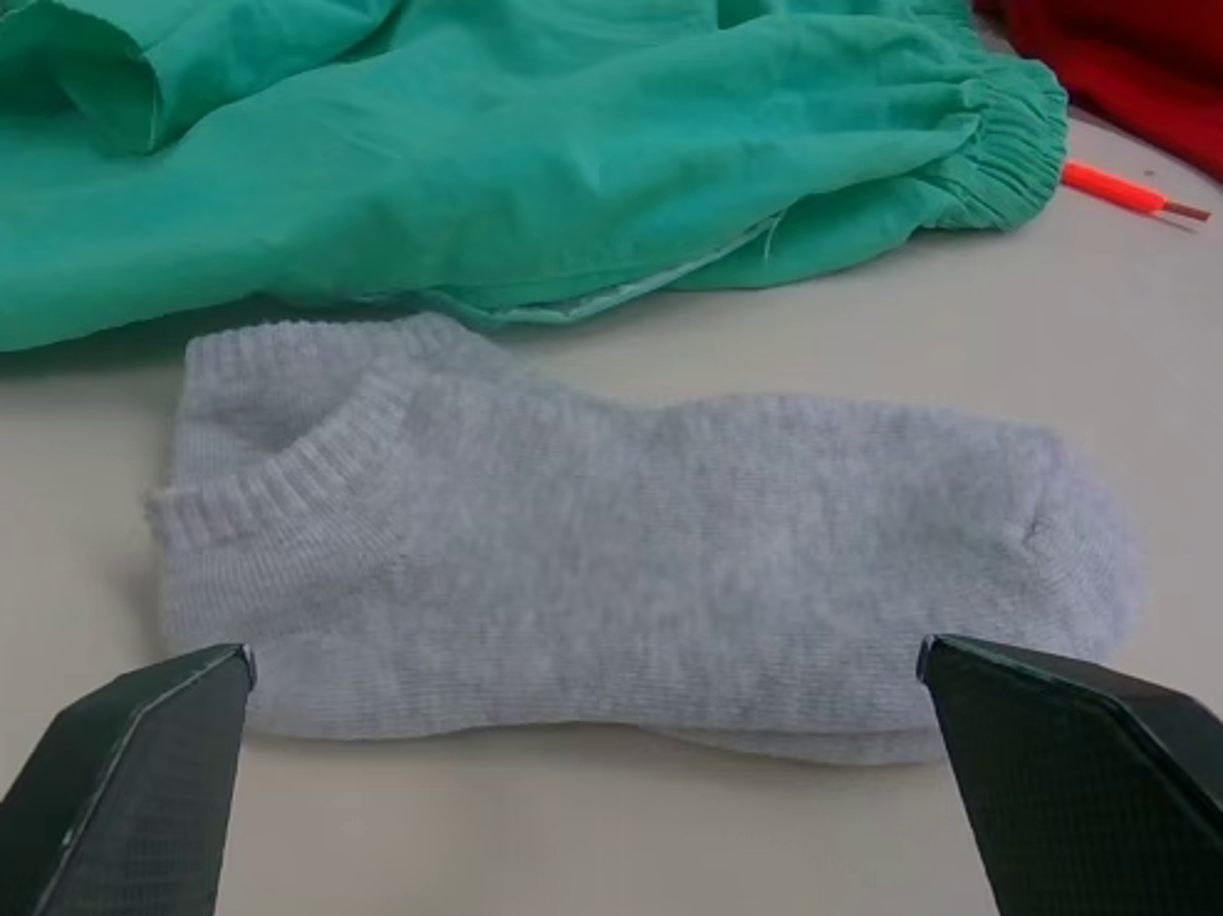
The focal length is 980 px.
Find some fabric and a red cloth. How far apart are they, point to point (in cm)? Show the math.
Fabric: at (444, 538), depth ≈ 17.4 cm
Red cloth: at (1105, 60), depth ≈ 38.2 cm
Gap in the image plane ≈ 32.5 cm
Depth gap = 38.2 − 17.4 = 20.8 cm
Total distance = √(gap in the image plane² + depth gap²) = √(32.5² + 20.8²) = 38.6 cm
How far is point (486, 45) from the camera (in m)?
0.304
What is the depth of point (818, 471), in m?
0.178
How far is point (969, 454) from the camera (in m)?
0.176
